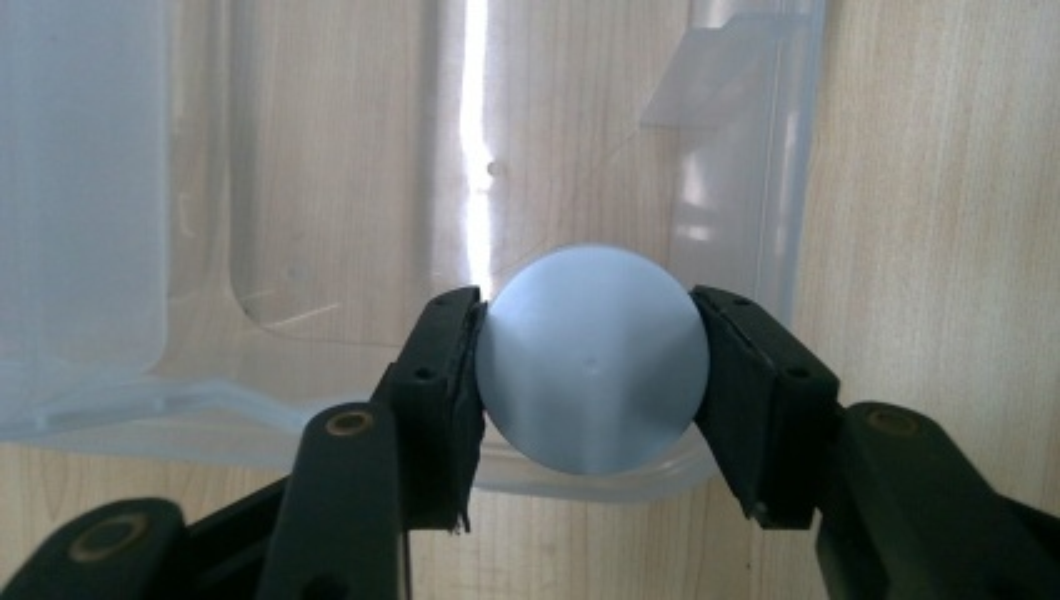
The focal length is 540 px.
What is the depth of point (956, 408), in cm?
20.6
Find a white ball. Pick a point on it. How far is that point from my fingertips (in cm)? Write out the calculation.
Where the fingertips would meet: pixel (576, 336), depth ≈ 11.4 cm
White ball: pixel (591, 351), depth ≈ 9.0 cm
Forward = object depth − fingertip depth = 9.0 − 11.4 = -2.4 cm
Right of the fingertips ≈ 0.0 cm
Down from the fingertips ≈ 0.1 cm
Total distance = √(forward² + right² + down²) = √((-2.4)² + 0.0² + 0.1²) = 2.4 cm
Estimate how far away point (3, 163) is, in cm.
22.1
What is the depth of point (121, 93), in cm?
21.5
